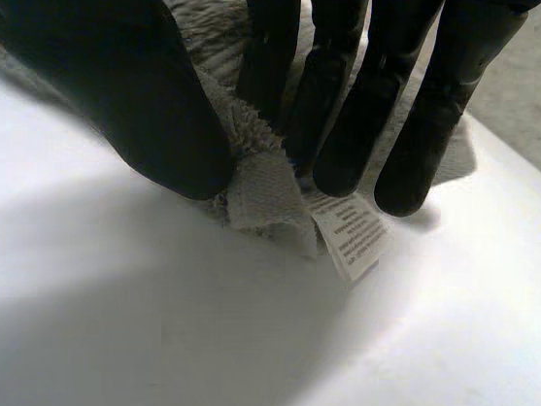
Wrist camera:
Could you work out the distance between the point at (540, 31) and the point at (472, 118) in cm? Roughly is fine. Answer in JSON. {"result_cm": 14}
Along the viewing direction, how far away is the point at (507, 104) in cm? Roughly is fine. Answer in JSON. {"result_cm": 55}
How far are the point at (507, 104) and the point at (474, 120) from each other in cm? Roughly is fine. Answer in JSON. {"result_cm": 5}
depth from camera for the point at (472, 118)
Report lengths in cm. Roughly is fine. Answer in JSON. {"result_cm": 57}
